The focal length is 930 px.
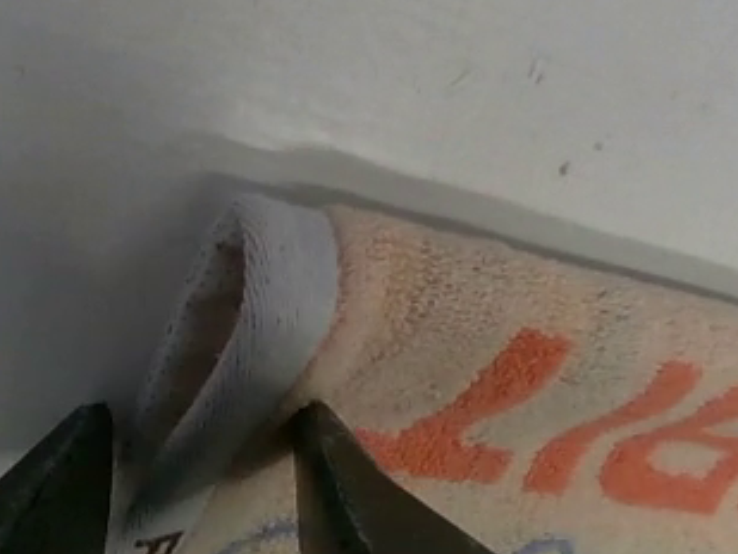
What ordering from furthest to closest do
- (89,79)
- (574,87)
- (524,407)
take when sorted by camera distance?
(524,407) → (574,87) → (89,79)

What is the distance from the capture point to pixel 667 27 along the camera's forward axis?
0.148 metres

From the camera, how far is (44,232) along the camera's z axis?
128 mm

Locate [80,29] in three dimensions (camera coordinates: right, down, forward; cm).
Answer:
(-3.7, -3.2, 11.7)

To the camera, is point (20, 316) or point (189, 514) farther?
point (189, 514)

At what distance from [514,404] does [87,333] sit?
0.244ft

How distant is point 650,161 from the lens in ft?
0.521

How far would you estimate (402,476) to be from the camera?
0.168 metres

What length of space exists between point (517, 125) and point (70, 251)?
7.0cm

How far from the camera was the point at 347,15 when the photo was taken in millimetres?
129

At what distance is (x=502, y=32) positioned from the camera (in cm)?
13.8

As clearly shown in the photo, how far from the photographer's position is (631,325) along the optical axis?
164 millimetres

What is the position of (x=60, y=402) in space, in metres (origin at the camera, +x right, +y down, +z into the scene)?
(-0.048, 0.020, 0.142)

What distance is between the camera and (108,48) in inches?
4.69

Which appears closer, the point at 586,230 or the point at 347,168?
the point at 347,168

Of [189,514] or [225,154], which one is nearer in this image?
[225,154]

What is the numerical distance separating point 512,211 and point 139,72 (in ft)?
0.212

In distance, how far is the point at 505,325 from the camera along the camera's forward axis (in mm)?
154

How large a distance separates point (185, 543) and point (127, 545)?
1.0cm

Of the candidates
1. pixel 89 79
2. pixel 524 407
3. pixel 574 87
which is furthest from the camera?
pixel 524 407

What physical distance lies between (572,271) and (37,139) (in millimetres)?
87

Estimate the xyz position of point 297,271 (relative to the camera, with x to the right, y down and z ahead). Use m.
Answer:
(-0.011, -0.001, 0.134)

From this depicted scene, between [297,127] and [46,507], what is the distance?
6.4cm
